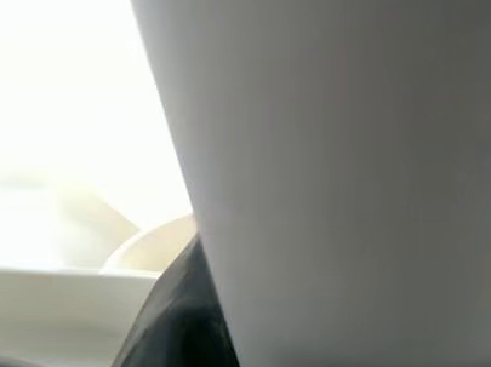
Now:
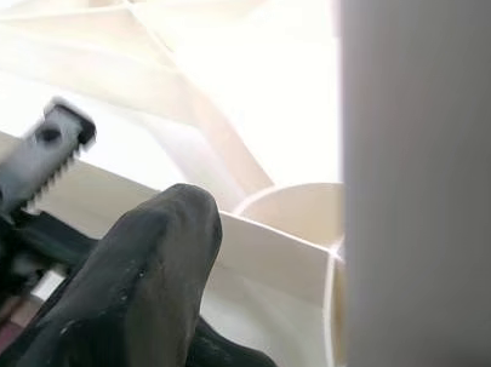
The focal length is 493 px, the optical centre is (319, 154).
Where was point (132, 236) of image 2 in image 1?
on the gripper
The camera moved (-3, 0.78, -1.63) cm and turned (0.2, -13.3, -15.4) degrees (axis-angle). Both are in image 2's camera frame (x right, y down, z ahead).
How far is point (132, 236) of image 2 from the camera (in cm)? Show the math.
Match in image 1: it moves with the camera, so can't triangulate
Depth ≈ 7.5 cm
